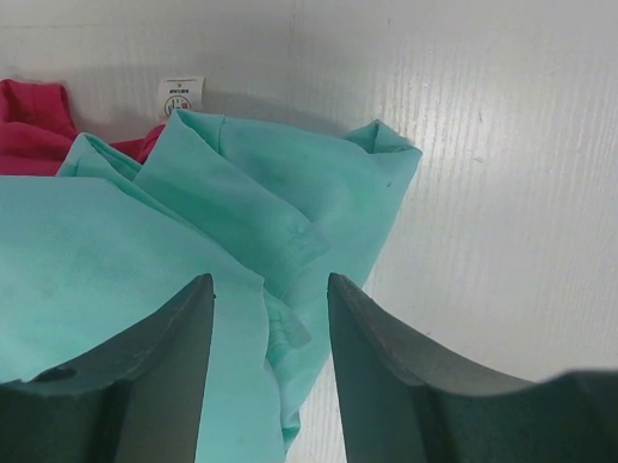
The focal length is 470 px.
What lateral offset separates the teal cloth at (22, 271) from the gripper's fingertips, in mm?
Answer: From here, 107 mm left.
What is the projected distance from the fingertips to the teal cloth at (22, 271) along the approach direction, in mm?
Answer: About 31 mm, forward only.
